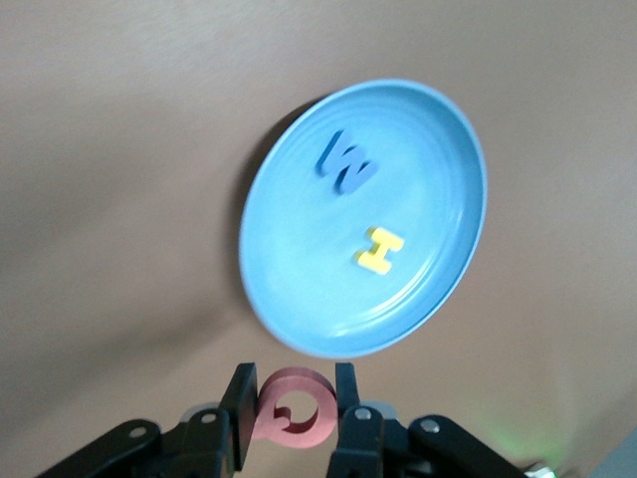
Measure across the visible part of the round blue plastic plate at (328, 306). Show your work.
Actual span ≈ 19.4 cm
Edges: (297, 350), (428, 88)
Span in pixels = √((428 − 297)² + (350 − 88)²) = 293 px
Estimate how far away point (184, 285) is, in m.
0.243
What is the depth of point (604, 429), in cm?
66.0
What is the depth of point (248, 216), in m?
0.220
